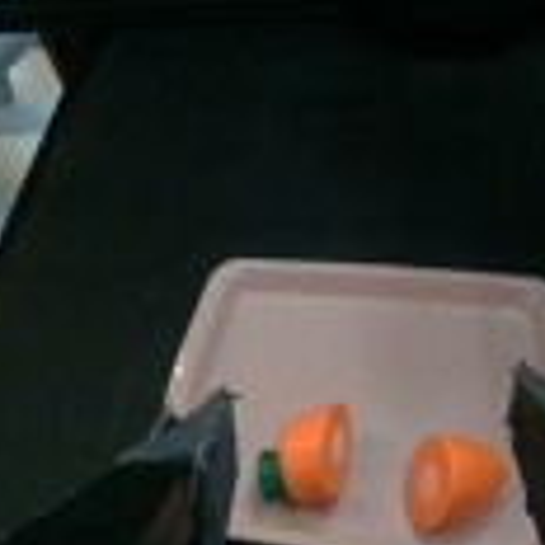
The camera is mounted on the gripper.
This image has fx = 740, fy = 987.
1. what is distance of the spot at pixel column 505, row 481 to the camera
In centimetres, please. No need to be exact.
approximately 34 cm
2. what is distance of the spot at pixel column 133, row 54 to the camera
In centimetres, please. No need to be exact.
approximately 65 cm
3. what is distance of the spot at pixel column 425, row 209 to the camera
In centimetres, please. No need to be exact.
approximately 48 cm
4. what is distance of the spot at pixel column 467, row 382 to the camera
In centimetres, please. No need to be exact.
approximately 39 cm
